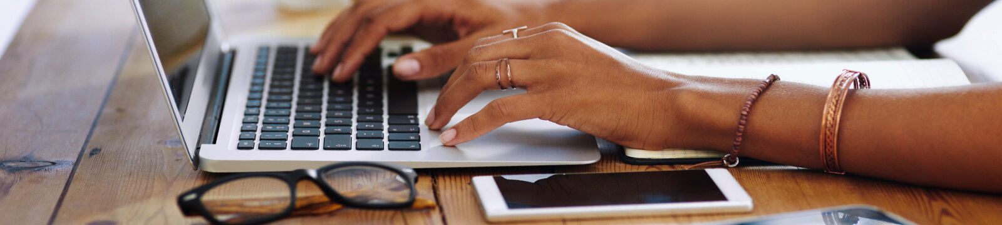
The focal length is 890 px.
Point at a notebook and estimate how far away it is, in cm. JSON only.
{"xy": [798, 72], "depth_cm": 57.8}
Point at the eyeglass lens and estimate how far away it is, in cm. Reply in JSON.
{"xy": [368, 185], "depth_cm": 44.0}
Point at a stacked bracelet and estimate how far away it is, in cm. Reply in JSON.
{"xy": [835, 117], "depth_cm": 46.3}
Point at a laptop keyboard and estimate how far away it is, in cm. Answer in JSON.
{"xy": [327, 106], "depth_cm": 56.5}
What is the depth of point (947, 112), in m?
0.450
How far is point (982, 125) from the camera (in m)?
0.442
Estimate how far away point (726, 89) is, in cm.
50.1
